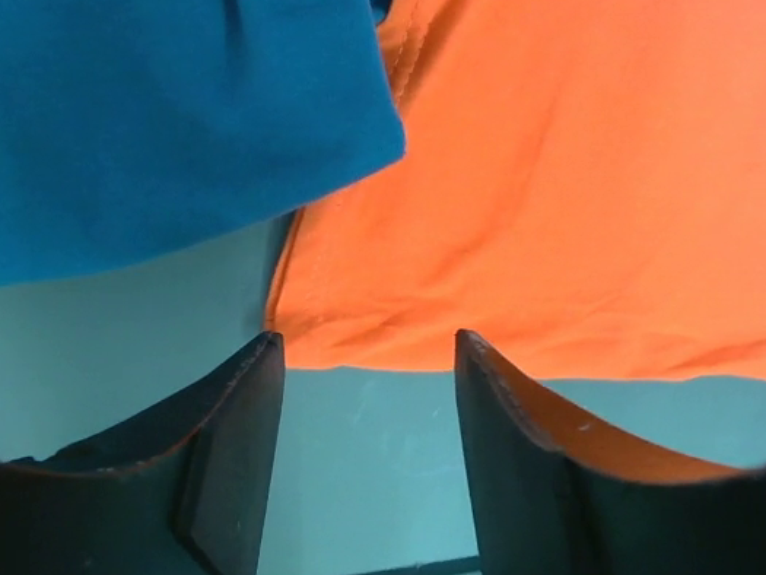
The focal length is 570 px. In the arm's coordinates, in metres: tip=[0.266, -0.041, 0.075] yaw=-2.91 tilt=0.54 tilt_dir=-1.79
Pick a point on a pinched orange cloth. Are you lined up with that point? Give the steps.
Pinched orange cloth: pixel (600, 203)
Going straight down, the gripper lands at: (328, 265)
Gap right in the image ≈ 0.108 m
Gap up in the image ≈ 0.014 m
Image right, in the arm's axes = (cos(yaw), sin(yaw)) = (cos(-2.91), sin(-2.91)) = (-0.973, -0.230)
Image up, in the arm's axes = (-sin(yaw), cos(yaw)) = (0.230, -0.973)
Move = gap right × image right + gap up × image up = 0.108 × (-0.973, -0.230) + 0.014 × (0.230, -0.973) = (-0.102, -0.038) m
New position = tip + move = (0.266, -0.041) + (-0.102, -0.038) = (0.164, -0.079) m
Length of the move = √((-0.102)² + (-0.038)²) = 0.109 m
Lined up (within 0.02 m)? 0.109 ≥ 0.02, so no
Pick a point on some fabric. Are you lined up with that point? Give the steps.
Fabric: pixel (117, 94)
Going straight down, the gripper lands at: (328, 265)
Gap right in the image ≈ -0.055 m
Gap up in the image ≈ 0.063 m
Image right, in the arm's axes = (cos(yaw), sin(yaw)) = (cos(-2.91), sin(-2.91)) = (-0.973, -0.230)
Image up, in the arm's axes = (-sin(yaw), cos(yaw)) = (0.230, -0.973)
Move = gap right × image right + gap up × image up = -0.055 × (-0.973, -0.230) + 0.063 × (0.230, -0.973) = (0.068, -0.049) m
New position = tip + move = (0.266, -0.041) + (0.068, -0.049) = (0.334, -0.090) m
Length of the move = √(0.068² + (-0.049)²) = 0.084 m
Lined up (within 0.02 m)? 0.084 ≥ 0.02, so no
